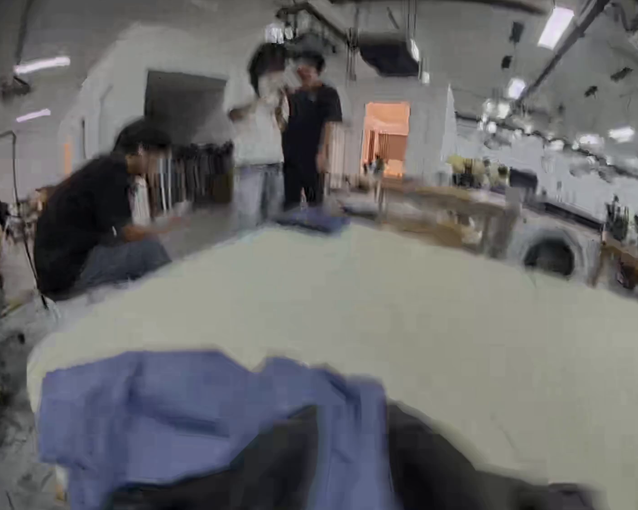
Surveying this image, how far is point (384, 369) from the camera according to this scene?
1.100 ft

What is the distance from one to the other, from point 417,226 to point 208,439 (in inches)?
66.85

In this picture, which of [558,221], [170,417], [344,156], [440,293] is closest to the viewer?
[170,417]

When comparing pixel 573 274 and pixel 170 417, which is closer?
pixel 170 417

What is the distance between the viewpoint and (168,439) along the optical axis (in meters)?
0.207

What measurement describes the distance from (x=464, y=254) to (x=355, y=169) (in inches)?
239.21

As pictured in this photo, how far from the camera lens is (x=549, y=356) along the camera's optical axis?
13.51 inches

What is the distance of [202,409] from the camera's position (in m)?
0.241

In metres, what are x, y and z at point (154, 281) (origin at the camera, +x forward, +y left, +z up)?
(0.514, 0.376, -0.047)

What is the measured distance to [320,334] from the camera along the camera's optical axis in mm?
401

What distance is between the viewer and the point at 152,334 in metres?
0.366

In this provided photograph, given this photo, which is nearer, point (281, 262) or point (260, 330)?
point (260, 330)

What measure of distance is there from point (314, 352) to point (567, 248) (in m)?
1.619

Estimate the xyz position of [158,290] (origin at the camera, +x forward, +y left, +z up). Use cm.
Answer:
(48.4, 34.4, -6.4)

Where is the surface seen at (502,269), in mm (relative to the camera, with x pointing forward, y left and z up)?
(726, -619, -33)

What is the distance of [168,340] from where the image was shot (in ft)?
1.175

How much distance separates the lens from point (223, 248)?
69.6 centimetres

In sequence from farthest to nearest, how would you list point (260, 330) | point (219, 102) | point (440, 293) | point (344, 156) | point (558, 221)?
point (344, 156) → point (219, 102) → point (558, 221) → point (440, 293) → point (260, 330)

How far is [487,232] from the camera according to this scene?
151.5 cm

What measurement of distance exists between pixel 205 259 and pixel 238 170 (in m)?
1.192

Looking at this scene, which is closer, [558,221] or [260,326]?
[260,326]

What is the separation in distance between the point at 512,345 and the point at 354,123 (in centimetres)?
671.0

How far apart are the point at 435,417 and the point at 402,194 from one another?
4.942ft
